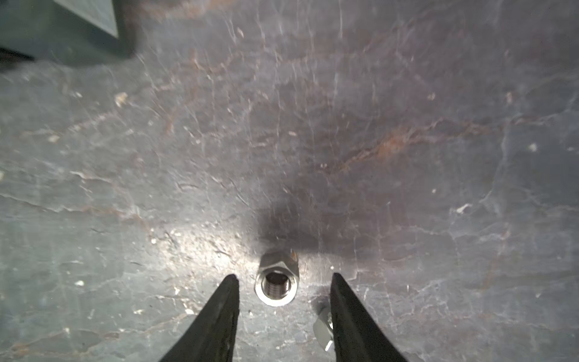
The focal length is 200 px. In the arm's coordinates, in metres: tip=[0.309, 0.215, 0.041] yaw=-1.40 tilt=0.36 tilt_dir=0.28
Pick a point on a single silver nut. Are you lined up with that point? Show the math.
Single silver nut: pixel (277, 287)
Where the gripper would land: (283, 268)
Gap right in the image: about -0.004 m
Gap up in the image: about -0.016 m
Image right, in the arm's axes = (cos(yaw), sin(yaw)) = (cos(-1.40), sin(-1.40)) = (0.170, -0.985)
Image up, in the arm's axes = (-sin(yaw), cos(yaw)) = (0.985, 0.170)
Move = gap right * image right + gap up * image up = -0.004 * (0.170, -0.985) + (-0.016) * (0.985, 0.170) = (-0.016, 0.001) m
Target = tip + move = (0.309, 0.215) + (-0.016, 0.001) = (0.293, 0.216) m
Distance to move = sqrt((-0.016)^2 + 0.001^2) = 0.016 m
Lined up (within 0.02 m)? 0.016 < 0.02, so yes
